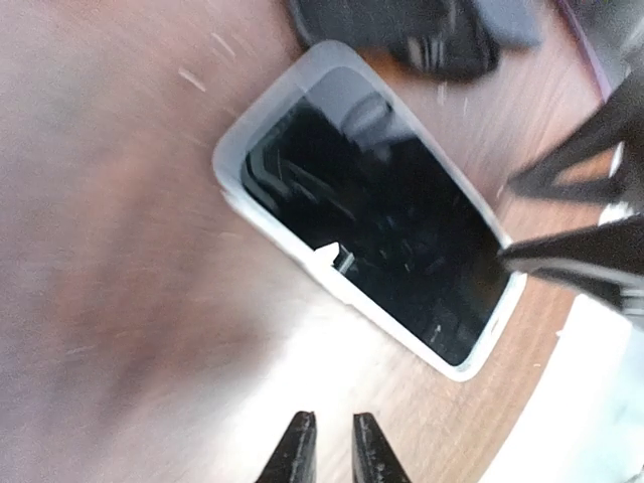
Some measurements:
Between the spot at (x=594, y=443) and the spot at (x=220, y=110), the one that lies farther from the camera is the spot at (x=594, y=443).
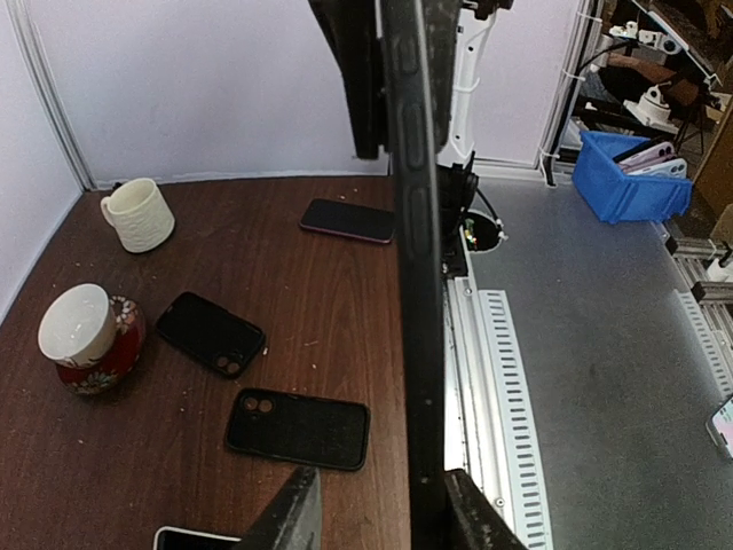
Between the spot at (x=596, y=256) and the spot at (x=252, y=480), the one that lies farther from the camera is the spot at (x=596, y=256).
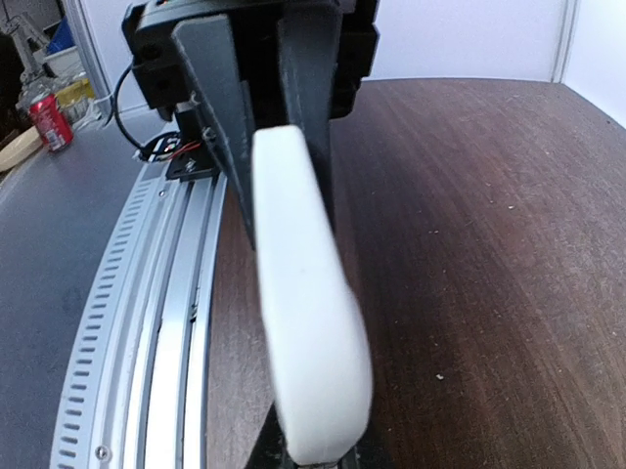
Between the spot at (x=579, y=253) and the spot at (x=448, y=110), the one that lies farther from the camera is the spot at (x=448, y=110).
